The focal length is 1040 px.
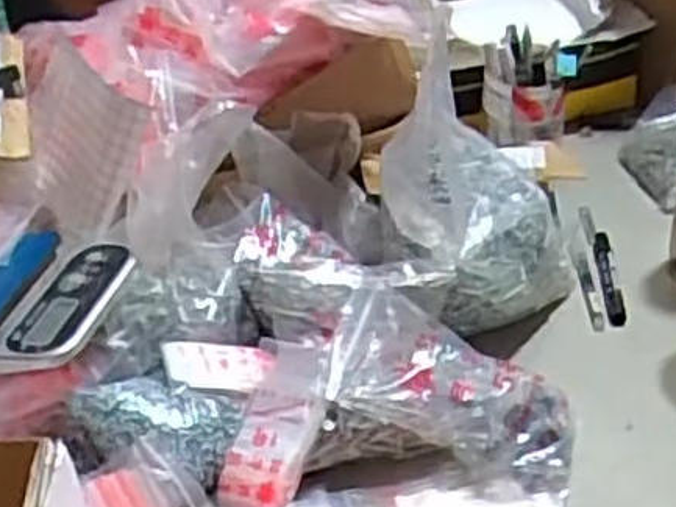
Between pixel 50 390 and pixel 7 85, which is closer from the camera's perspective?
pixel 50 390

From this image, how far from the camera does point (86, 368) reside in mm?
744

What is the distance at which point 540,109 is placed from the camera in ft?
3.52

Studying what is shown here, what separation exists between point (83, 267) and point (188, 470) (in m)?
0.17

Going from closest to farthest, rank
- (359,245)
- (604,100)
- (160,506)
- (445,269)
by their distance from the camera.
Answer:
(160,506)
(445,269)
(359,245)
(604,100)

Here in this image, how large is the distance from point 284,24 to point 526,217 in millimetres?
258

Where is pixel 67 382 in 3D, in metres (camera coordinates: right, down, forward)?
(-0.186, 0.090, 0.731)

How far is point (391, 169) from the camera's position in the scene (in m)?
0.83

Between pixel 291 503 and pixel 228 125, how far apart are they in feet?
0.97

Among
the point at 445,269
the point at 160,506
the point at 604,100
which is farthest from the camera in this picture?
the point at 604,100

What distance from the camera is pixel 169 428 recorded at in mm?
735

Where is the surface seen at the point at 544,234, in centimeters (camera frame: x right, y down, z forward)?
(17.1, -1.5, 85.5)

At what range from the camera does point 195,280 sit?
0.83 m

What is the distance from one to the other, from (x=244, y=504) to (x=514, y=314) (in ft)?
0.93

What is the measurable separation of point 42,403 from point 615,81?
76.4cm

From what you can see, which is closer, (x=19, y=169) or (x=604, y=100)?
(x=19, y=169)

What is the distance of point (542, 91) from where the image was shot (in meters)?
1.06

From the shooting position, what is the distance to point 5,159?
0.85 metres

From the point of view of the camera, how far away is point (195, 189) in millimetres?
829

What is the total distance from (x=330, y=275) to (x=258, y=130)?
0.14 m

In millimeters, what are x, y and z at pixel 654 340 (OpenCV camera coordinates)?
(269, 74, 868)

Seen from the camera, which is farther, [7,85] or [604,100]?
[604,100]

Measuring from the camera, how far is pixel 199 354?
0.78m
